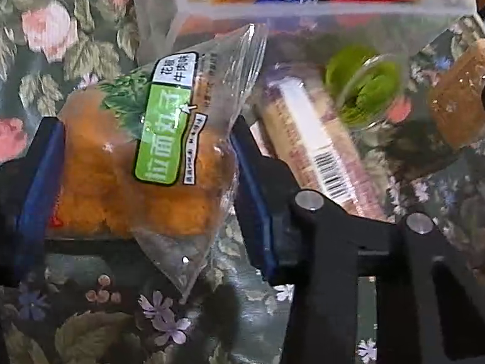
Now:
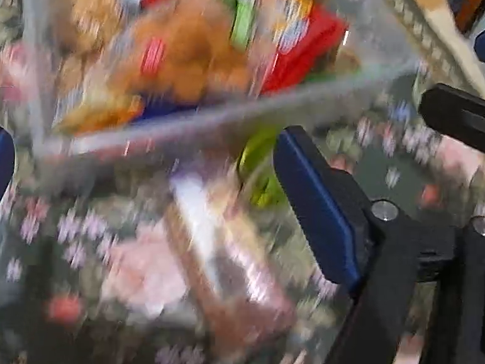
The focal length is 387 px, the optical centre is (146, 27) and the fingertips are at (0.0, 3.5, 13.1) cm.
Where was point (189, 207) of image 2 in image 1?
[293, 104]
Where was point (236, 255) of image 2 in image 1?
[338, 156]
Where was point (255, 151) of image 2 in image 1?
[341, 68]
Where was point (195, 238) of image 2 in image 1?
[302, 135]
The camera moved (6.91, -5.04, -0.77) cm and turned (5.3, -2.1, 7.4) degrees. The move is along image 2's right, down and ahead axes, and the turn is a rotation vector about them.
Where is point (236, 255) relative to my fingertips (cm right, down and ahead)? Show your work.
Match in image 1: (338, 156)
Lens distortion: too large to triangulate
Estimated depth: about 17.5 cm
Right of the camera: about 4.8 cm
Down from the camera: about 12.1 cm
Offset = (right, down, depth) - fingertips = (4.8, 12.1, 17.5) - (0.0, 3.5, 13.1) = (4.8, 8.6, 4.4) cm
Would closing now pinch that exact spot? no
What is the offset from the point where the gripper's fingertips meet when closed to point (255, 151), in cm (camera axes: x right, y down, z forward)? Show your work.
Match in image 1: (341, 68)
Lens distortion: too large to triangulate
Estimated depth: about 21.8 cm
Right of the camera: about 6.6 cm
Down from the camera: about 7.5 cm
Offset = (right, down, depth) - fingertips = (6.6, 7.5, 21.8) - (0.0, 3.5, 13.1) = (6.6, 4.0, 8.7) cm
Would closing now pinch that exact spot? no
